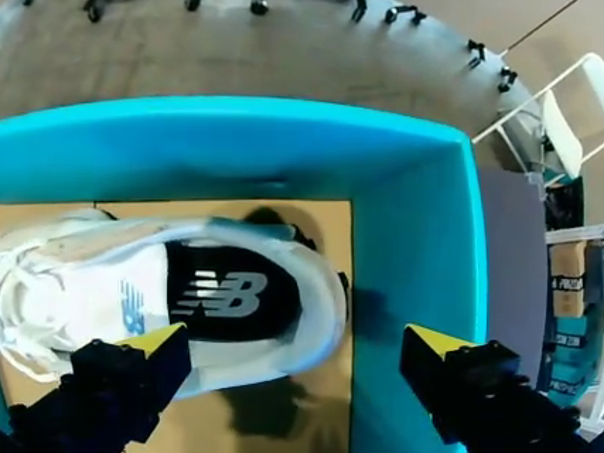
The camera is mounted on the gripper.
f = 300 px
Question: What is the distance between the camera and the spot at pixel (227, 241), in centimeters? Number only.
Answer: 13.4

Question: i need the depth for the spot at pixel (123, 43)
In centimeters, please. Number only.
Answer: 95.7

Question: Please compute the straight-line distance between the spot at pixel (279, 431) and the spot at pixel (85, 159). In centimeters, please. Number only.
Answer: 24.4

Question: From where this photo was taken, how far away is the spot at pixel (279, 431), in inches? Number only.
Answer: 8.3

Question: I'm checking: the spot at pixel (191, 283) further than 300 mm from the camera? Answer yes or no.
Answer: no

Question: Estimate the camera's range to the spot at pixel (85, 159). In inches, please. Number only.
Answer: 4.5

